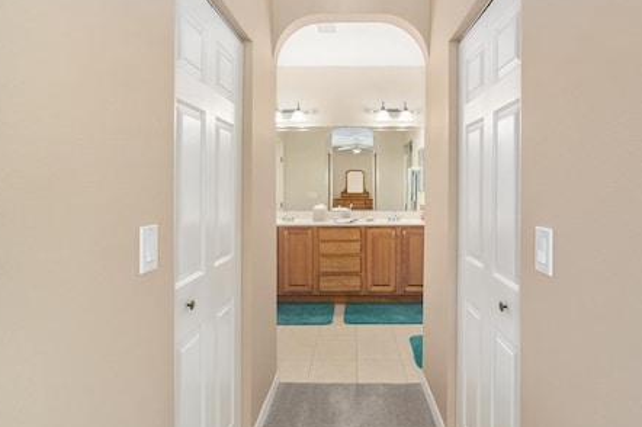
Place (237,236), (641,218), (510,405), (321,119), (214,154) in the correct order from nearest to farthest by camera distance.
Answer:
1. (641,218)
2. (510,405)
3. (214,154)
4. (237,236)
5. (321,119)

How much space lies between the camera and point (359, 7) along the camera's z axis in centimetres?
233

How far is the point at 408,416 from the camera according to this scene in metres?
2.40

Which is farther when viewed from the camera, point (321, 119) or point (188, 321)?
point (321, 119)

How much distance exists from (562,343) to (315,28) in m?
3.51

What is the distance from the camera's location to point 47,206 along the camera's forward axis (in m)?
0.74

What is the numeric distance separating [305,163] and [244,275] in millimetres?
3036

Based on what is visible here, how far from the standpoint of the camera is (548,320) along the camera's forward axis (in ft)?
3.37

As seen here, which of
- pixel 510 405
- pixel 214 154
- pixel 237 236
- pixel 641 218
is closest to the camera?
pixel 641 218

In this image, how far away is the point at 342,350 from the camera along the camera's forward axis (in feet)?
11.3

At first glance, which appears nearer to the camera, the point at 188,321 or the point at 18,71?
the point at 18,71

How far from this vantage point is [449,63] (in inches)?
76.6

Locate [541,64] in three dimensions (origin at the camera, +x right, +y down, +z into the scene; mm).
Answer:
(582, -394, 995)

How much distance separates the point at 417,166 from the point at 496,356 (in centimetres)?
331

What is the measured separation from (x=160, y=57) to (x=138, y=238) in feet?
1.61

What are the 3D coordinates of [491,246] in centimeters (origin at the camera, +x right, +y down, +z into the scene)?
(67, 12, 156)

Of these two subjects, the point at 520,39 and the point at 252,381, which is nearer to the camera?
the point at 520,39

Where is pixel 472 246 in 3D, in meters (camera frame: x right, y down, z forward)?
(0.69, 0.14, 1.81)

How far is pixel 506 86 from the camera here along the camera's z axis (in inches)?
53.5

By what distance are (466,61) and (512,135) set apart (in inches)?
26.8

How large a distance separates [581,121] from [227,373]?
1.73 metres

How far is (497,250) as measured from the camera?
1506 millimetres

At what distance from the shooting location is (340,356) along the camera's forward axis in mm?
3305
